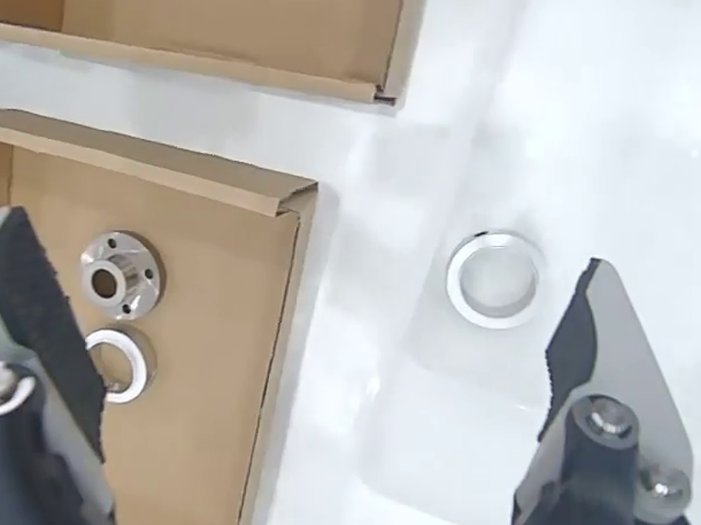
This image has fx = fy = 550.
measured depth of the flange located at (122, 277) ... 32.0 centimeters.
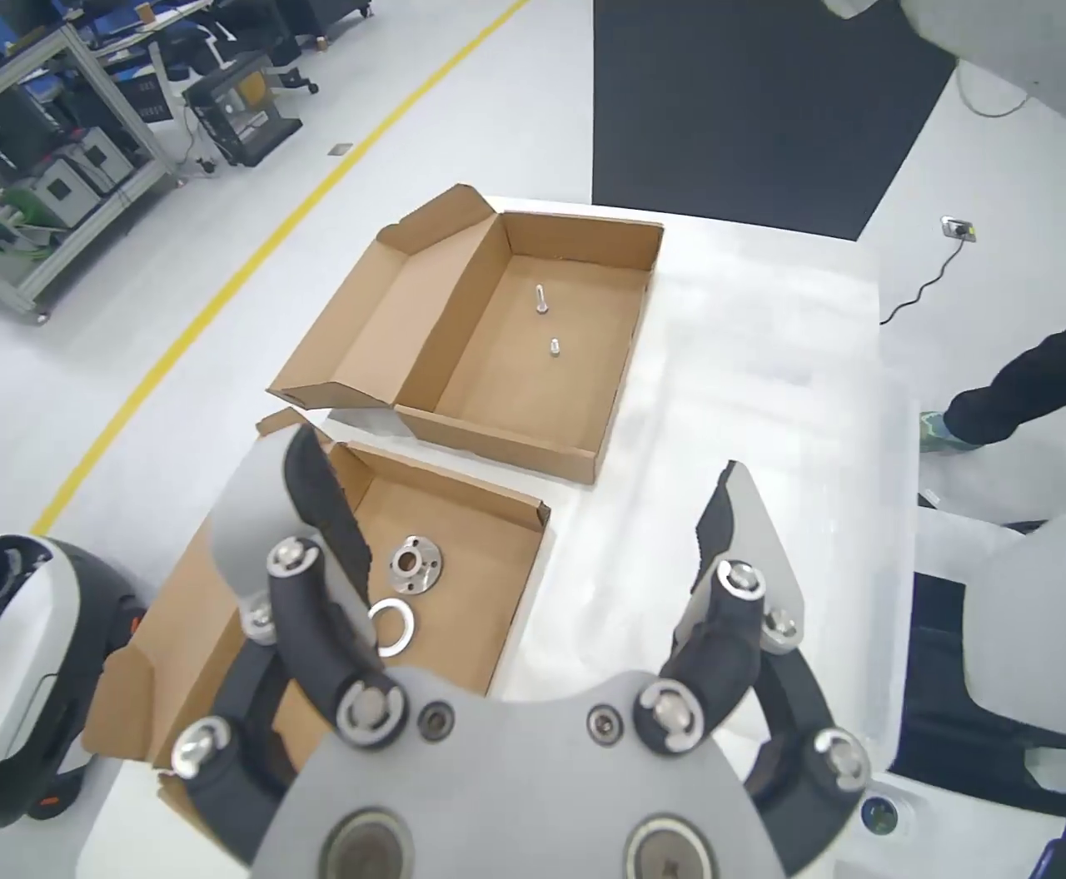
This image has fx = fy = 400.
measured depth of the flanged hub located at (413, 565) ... 38.6 centimeters.
